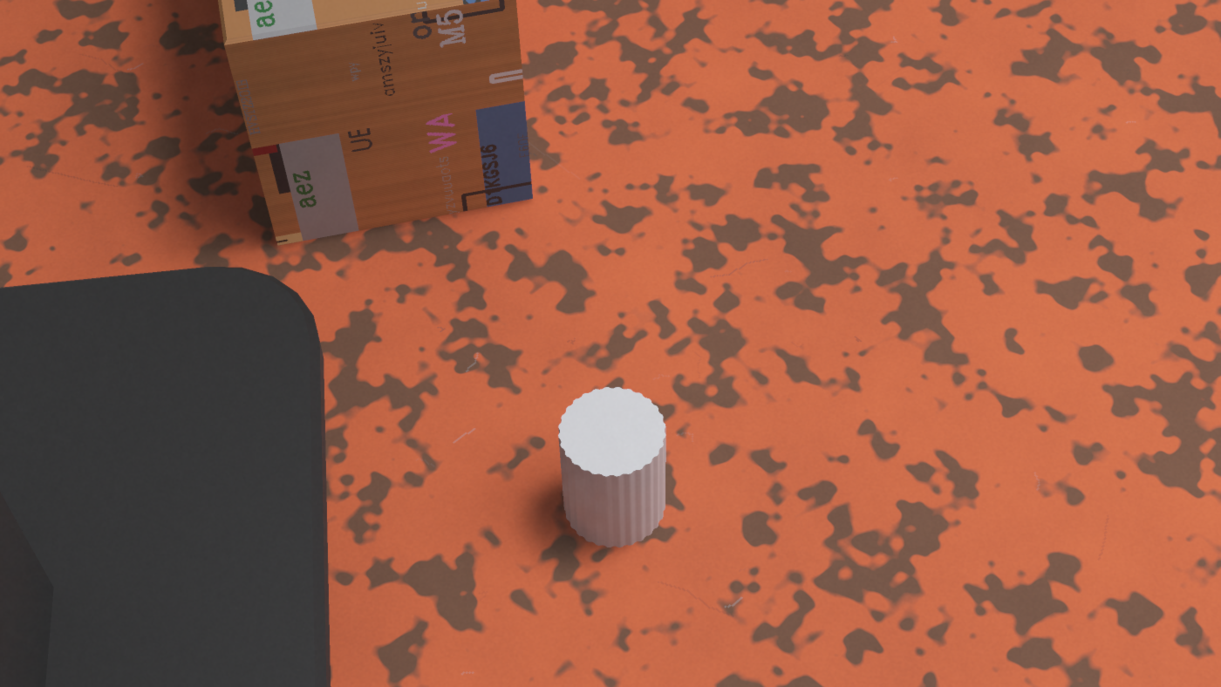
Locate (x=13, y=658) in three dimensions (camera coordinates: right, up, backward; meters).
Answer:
(-0.110, -0.058, -0.328)

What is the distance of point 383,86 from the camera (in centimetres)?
39.2

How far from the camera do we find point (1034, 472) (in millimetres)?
383

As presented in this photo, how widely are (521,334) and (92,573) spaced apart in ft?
0.357

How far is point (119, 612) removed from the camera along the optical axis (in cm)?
35.6

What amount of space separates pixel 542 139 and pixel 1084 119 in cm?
13.6

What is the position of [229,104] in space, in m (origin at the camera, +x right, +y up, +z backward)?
(-0.098, 0.061, -0.455)

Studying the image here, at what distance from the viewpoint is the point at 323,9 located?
0.377 metres

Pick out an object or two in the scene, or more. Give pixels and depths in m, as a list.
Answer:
- cap (613, 466): 0.353 m

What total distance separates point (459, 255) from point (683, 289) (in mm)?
54

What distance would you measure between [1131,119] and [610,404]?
0.555 feet

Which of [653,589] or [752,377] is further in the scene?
[752,377]

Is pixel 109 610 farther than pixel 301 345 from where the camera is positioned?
No

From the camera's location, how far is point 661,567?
37.1 cm

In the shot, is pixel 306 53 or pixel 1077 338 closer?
pixel 306 53

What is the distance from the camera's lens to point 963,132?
1.455 feet

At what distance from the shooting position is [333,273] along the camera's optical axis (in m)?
0.420

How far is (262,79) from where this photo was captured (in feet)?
1.254
